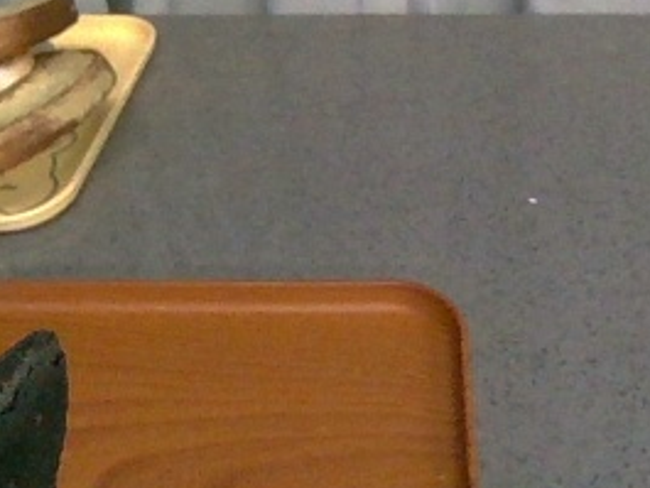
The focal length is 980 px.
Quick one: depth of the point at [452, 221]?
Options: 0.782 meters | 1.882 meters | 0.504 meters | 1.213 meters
0.504 meters
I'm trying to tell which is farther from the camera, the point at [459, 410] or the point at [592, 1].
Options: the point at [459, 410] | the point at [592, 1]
the point at [592, 1]
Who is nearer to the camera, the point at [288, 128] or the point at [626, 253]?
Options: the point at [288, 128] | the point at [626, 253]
the point at [626, 253]
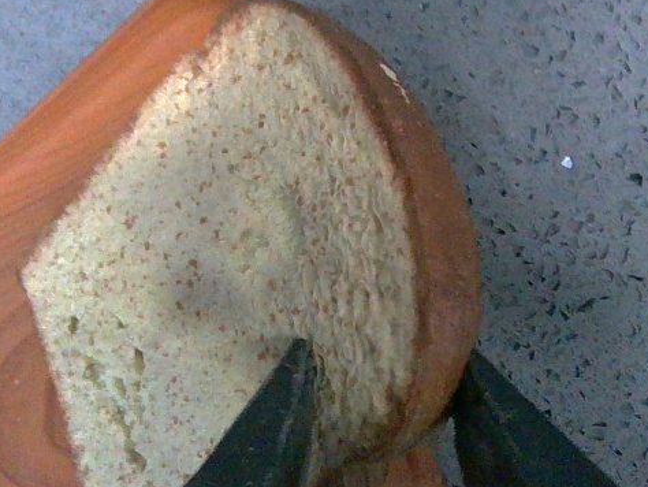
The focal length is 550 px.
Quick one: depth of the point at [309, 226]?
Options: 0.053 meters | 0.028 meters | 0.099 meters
0.099 meters
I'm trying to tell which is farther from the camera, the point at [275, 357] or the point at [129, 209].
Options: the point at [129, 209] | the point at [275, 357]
the point at [129, 209]
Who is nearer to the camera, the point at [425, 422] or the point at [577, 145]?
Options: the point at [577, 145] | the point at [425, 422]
the point at [425, 422]
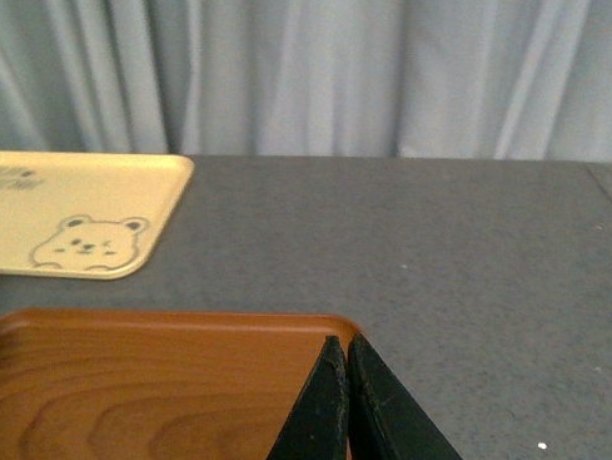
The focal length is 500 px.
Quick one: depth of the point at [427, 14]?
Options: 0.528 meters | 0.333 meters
0.528 meters
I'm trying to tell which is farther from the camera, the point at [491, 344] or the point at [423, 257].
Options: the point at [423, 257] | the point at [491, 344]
the point at [423, 257]
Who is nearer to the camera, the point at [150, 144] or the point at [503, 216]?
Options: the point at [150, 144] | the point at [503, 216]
the point at [503, 216]
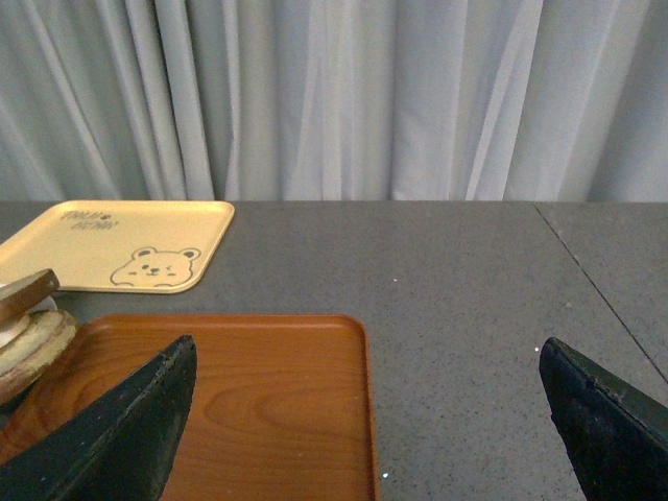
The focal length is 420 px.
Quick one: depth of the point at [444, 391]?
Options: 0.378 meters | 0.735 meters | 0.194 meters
0.378 meters
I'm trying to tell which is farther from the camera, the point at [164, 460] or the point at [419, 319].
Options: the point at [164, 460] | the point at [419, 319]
the point at [419, 319]
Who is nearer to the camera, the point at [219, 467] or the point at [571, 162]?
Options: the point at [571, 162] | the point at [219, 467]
the point at [219, 467]
